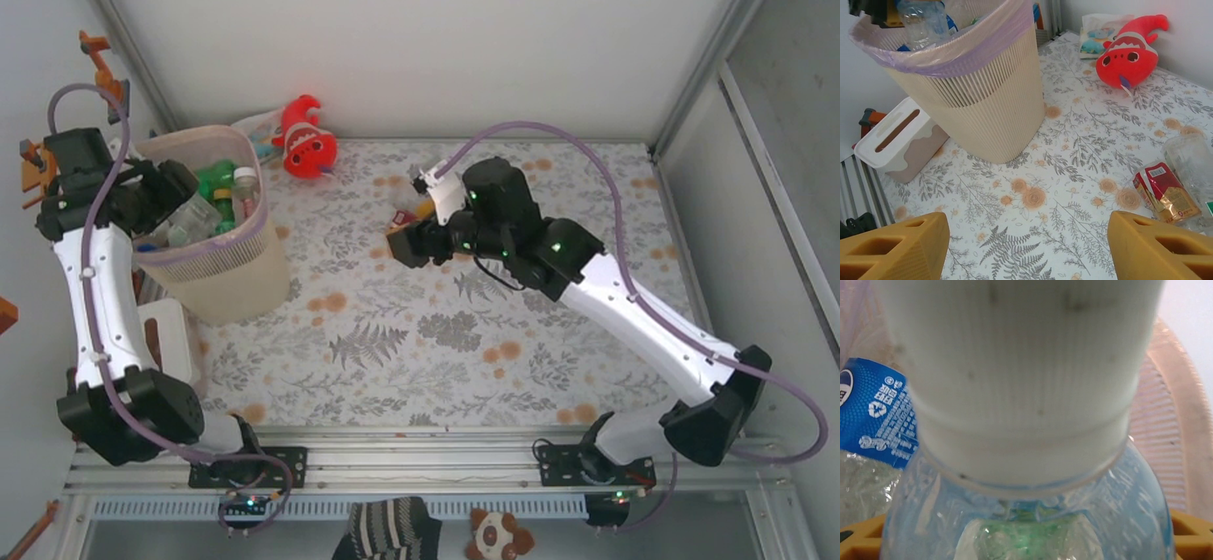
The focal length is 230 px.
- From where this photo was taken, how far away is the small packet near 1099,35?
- 620 millimeters
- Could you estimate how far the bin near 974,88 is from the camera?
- 323 millimeters
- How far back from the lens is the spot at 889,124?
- 534 millimeters
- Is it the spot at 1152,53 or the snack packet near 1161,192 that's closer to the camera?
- the snack packet near 1161,192
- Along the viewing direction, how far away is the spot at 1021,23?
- 318 millimeters
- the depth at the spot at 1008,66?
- 339 millimeters
